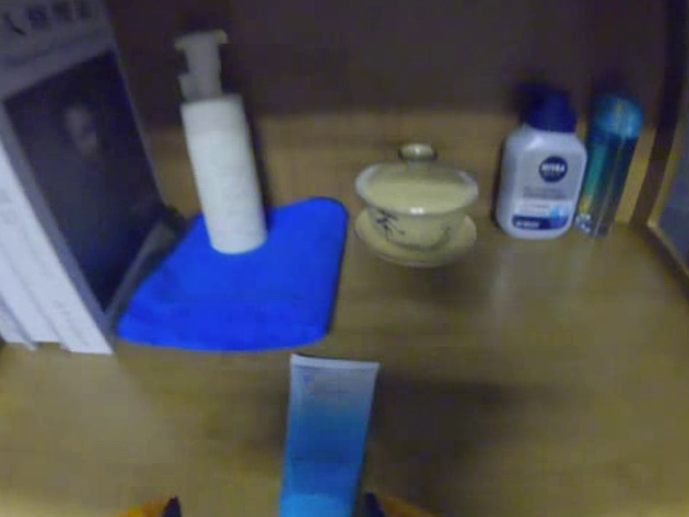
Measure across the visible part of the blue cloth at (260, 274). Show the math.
Actual size: about 12.6 cm
Edge pixels: (152, 274), (337, 274)
Size in the image = 337 - 152 = 185 px
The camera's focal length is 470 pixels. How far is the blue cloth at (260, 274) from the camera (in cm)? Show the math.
Distance from the camera = focal length * actual size / size in the image = 470 * 12.6 / 185 = 32.0 cm
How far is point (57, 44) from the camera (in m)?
0.205
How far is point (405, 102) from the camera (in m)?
0.293
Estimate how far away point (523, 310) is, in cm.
27.8
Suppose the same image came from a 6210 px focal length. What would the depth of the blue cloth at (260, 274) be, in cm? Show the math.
Distance from the camera = focal length * actual size / size in the image = 6210 * 12.6 / 185 = 423.0 cm
